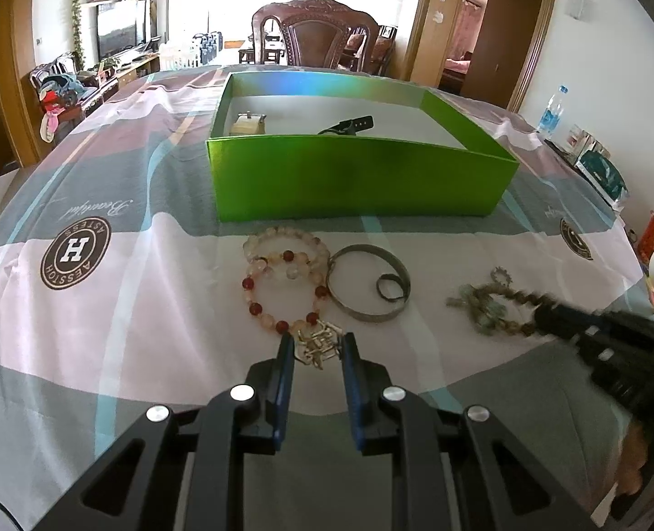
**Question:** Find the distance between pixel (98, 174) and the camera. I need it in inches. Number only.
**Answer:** 9.2

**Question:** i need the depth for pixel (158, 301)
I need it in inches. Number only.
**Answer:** 6.2

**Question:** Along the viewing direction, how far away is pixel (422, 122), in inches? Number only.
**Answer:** 13.6

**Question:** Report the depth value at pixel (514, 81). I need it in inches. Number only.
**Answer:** 74.1

